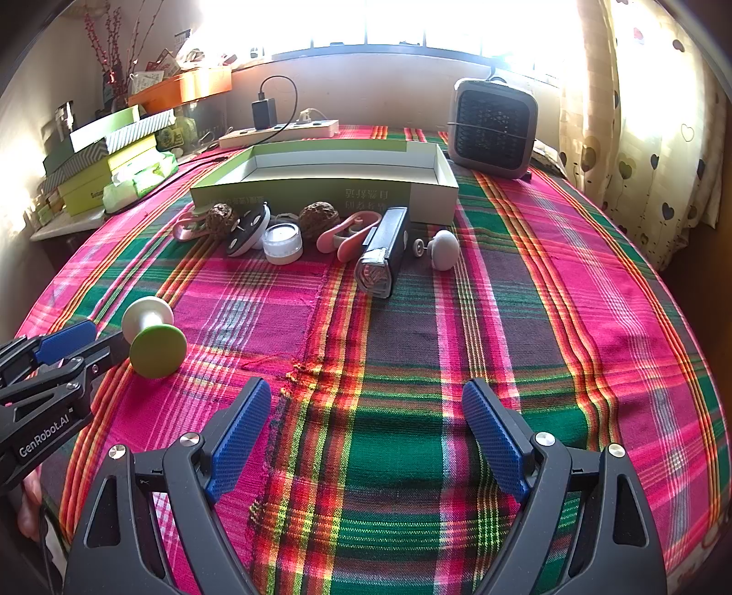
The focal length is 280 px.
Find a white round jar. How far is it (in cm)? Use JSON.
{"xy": [284, 240], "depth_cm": 17.5}
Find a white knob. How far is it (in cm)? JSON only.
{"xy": [444, 250], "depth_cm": 17.0}
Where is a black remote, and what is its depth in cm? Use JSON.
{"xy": [247, 229], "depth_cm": 18.2}
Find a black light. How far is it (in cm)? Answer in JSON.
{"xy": [382, 252], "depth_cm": 15.0}
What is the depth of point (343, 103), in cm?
56.7
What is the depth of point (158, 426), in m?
0.10
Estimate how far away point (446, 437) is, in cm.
10.5
